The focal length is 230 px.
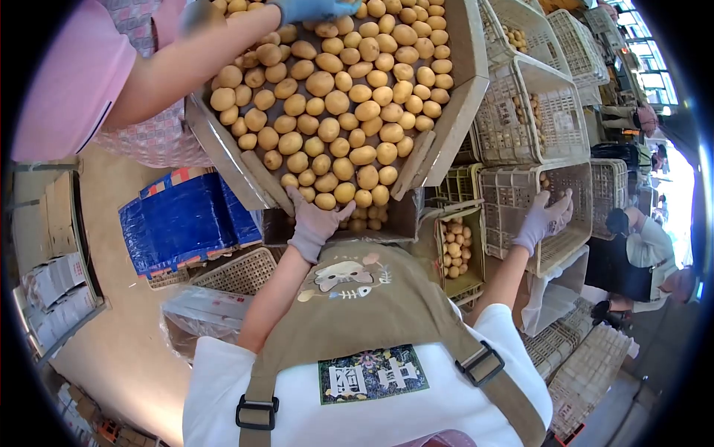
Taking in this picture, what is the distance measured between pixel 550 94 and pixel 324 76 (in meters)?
1.190

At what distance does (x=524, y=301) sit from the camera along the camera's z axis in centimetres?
65.8

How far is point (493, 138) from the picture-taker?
2.311ft

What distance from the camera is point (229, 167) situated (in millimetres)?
336

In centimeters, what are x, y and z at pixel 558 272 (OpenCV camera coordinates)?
(73.1, 17.7, 58.4)

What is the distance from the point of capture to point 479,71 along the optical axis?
0.344 metres

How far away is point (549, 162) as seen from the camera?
1.688 feet

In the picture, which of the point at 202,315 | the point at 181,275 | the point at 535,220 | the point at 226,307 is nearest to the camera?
the point at 535,220

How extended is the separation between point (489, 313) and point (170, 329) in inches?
44.84

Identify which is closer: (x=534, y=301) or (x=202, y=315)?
(x=534, y=301)

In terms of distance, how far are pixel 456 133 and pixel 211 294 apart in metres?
1.138

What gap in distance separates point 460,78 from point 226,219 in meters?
0.946

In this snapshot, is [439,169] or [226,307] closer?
[439,169]

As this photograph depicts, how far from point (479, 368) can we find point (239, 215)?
0.869m

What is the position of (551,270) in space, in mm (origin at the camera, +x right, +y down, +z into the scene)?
(679, 164, 583)

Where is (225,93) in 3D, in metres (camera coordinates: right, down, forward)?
(-0.236, -0.231, 0.310)

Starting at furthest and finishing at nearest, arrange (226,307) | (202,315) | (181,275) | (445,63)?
(181,275), (226,307), (202,315), (445,63)

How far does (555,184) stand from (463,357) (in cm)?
119.9

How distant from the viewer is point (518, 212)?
0.627m

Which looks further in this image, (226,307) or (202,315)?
(226,307)

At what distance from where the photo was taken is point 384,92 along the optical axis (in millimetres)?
395

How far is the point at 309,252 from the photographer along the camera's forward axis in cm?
40.9

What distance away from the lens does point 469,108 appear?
0.374 m
